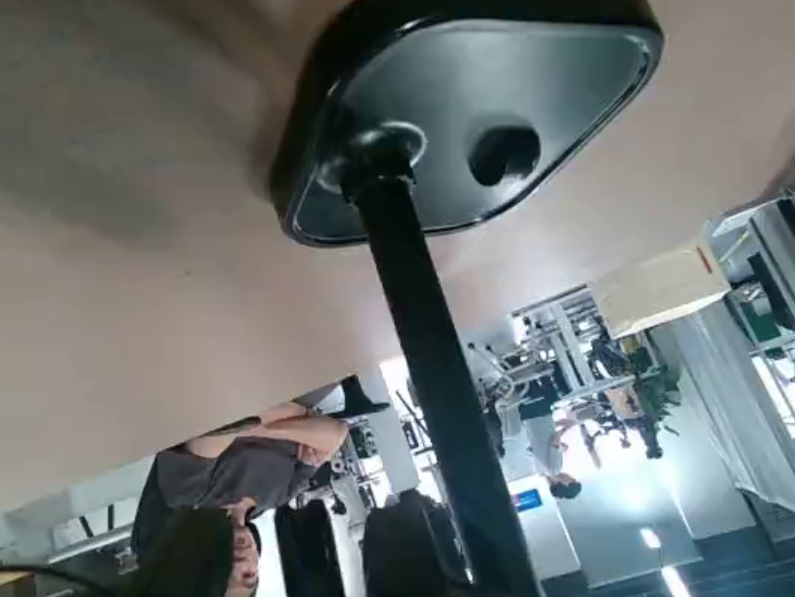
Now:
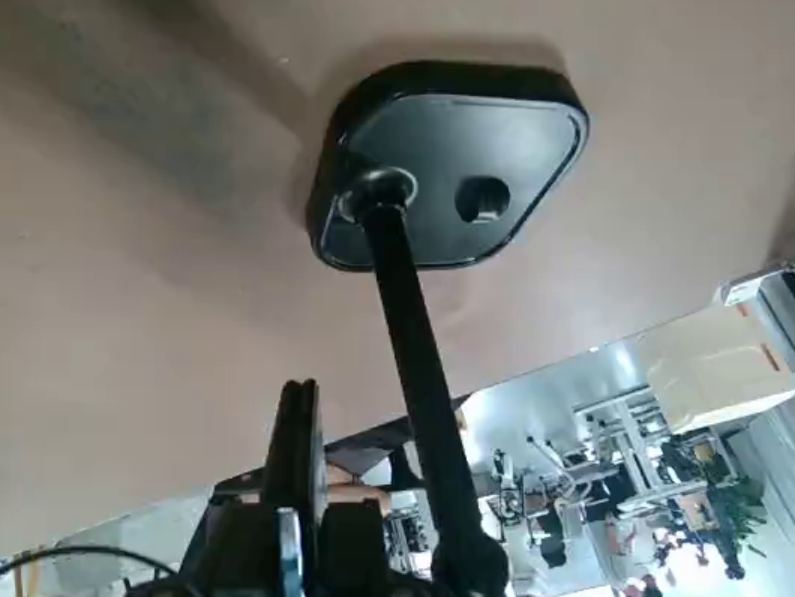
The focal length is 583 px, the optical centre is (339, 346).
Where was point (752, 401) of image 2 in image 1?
[686, 304]
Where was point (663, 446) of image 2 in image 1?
[594, 342]
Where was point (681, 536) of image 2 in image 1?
[609, 424]
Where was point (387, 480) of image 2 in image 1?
[341, 406]
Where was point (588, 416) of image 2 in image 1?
[526, 319]
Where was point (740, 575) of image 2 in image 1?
[658, 454]
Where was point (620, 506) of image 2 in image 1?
[556, 403]
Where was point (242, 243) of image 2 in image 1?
[184, 222]
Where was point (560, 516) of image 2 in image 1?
[500, 416]
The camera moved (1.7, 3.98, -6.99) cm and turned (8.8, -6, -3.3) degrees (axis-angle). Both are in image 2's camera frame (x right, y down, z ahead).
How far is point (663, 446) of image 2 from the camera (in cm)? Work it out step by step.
Match in image 1: (594, 342)
Lens distortion: small
With the camera's turn undone = (594, 342) rotated by (-8.8, 6, 3.3) degrees = (672, 452)
Parallax in x = 672 - 663 = 9 px, too small to triangulate
Depth by eye ≈ 516.6 cm
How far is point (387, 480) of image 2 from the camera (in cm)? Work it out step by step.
Match in image 1: (341, 406)
Lens distortion: small
With the camera's turn undone = (341, 406) rotated by (-8.8, 6, 3.3) degrees = (397, 501)
Parallax in y = 501 - 480 = 21 px
Pixels from centre = 501 - 346 = 155 px
Depth = (focal length × move down - pixels from centre × move ahead) / parallax = (583 × 3.98 - 155 × (-6.99)) / 21 = (2320.34 - (-1083.45)) / 21 = 3403.79 / 21 = 162.1 cm
